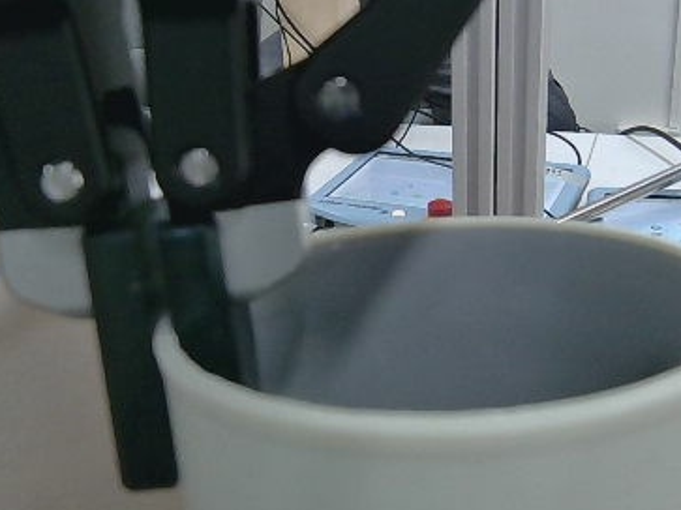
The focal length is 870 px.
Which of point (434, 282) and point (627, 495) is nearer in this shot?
point (627, 495)

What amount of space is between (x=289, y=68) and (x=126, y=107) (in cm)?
2.5

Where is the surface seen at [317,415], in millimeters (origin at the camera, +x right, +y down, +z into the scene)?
(-2, 18, 98)

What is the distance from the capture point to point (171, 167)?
0.388ft

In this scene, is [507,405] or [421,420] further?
[507,405]

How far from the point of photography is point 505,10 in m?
0.549

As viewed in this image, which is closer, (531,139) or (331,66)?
(331,66)

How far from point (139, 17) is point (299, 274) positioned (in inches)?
2.61

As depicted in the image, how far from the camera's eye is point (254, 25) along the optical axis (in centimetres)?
11.8

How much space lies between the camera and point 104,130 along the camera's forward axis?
119mm

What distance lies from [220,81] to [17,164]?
0.030 metres

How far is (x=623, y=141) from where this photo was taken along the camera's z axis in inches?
48.76

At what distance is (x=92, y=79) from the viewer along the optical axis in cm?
11.7

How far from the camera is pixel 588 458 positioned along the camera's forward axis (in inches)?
3.70

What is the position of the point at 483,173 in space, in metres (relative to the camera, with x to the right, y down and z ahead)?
(0.100, -0.057, 0.600)

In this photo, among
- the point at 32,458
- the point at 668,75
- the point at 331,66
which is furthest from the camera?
the point at 668,75

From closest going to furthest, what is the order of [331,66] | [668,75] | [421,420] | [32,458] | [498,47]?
[421,420] < [331,66] < [32,458] < [498,47] < [668,75]

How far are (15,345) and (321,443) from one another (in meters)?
0.560

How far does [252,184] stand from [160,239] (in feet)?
0.050

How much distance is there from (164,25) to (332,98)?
0.024 metres

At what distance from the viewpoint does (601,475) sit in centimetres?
9.5

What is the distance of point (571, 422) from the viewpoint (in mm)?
92

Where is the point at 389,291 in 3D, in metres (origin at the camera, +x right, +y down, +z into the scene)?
(0.010, 0.007, 0.170)
